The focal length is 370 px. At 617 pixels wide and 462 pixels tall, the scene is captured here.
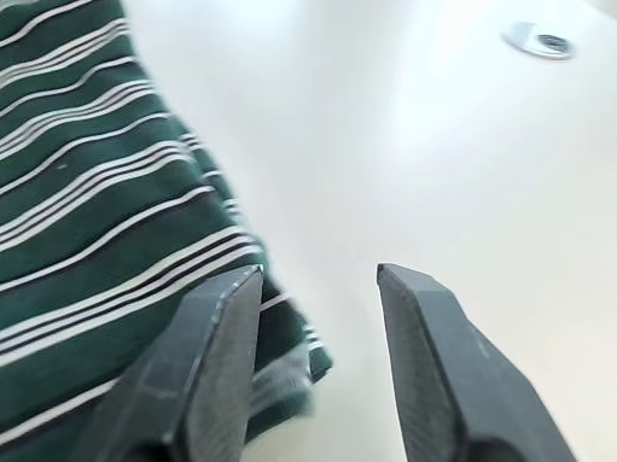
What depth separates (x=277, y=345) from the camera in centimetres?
9.4

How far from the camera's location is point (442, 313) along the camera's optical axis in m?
0.068

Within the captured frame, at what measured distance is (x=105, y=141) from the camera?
152mm

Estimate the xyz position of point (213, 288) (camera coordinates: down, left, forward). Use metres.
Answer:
(0.012, 0.020, 0.077)

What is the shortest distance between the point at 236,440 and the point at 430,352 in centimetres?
4.0

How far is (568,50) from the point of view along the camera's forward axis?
1.012 feet

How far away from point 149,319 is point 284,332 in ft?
0.130

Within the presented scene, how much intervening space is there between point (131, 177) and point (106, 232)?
0.078 feet

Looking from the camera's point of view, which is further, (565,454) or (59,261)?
(59,261)

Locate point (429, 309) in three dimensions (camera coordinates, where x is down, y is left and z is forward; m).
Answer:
(0.015, -0.023, 0.069)

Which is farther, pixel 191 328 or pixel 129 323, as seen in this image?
pixel 129 323

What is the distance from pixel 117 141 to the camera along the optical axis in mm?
151

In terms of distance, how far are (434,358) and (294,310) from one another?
0.148ft

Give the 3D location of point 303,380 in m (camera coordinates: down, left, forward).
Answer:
(0.040, 0.001, 0.095)

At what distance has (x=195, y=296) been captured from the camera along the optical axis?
0.074 m

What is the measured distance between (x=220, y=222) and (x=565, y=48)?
1.098ft

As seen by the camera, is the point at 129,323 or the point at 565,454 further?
the point at 129,323

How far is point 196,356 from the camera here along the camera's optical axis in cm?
5.9

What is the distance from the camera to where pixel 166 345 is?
0.202ft

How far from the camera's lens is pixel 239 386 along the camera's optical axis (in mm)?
69
